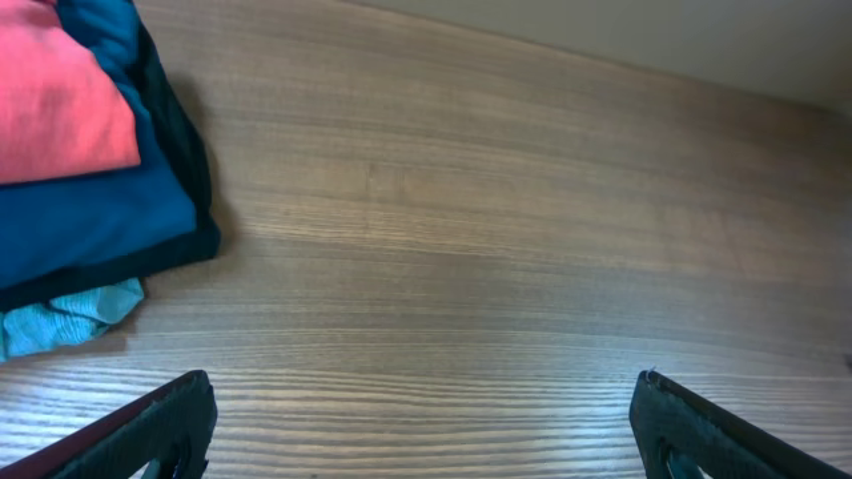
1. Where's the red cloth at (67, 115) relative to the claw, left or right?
left
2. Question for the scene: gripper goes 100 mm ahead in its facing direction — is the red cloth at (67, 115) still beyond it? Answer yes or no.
yes
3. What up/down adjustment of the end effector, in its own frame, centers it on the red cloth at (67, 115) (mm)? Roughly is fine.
30 up
